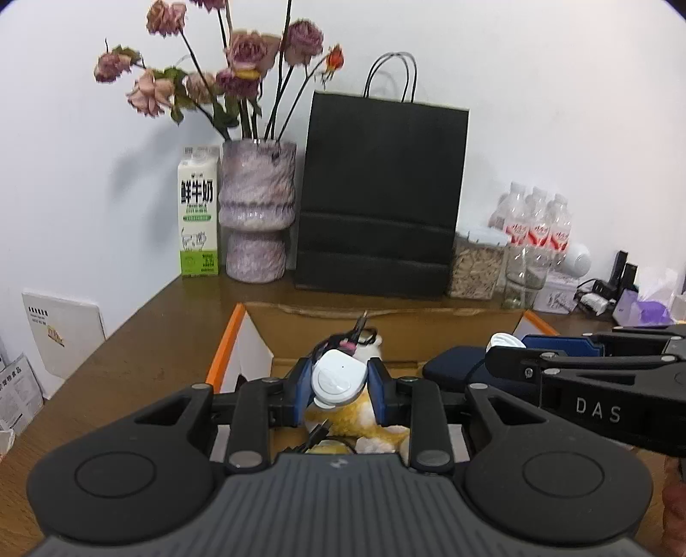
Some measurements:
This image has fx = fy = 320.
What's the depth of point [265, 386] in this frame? About 9.5 centimetres
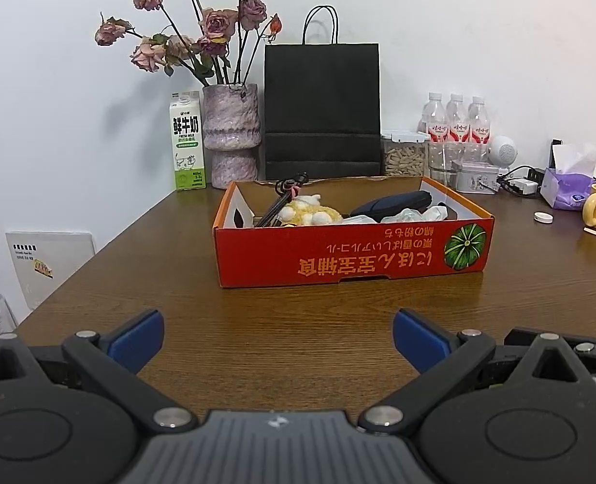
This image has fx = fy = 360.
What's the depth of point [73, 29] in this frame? About 75.8 centimetres
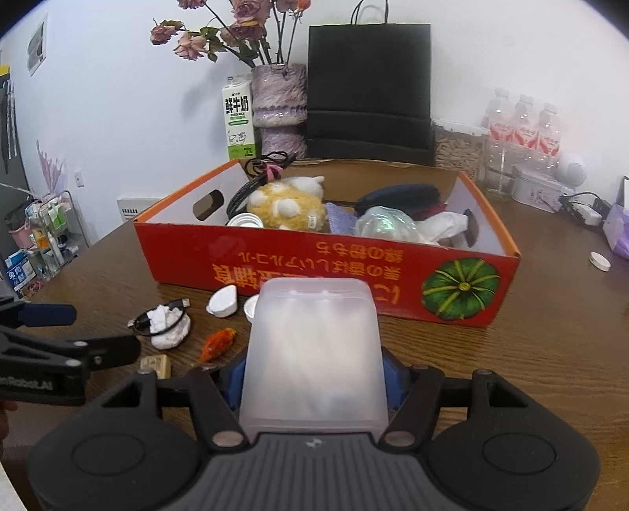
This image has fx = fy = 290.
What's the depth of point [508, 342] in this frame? About 19.9 centimetres
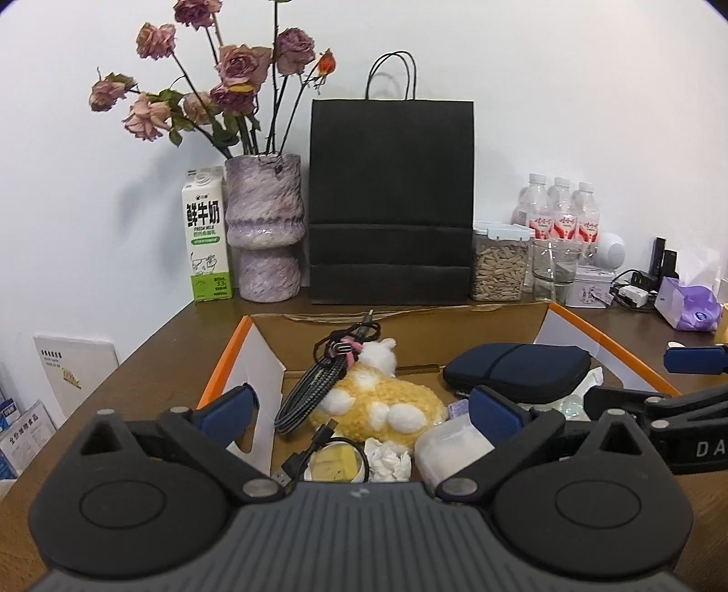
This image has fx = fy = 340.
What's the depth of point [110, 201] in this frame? About 59.4 centimetres
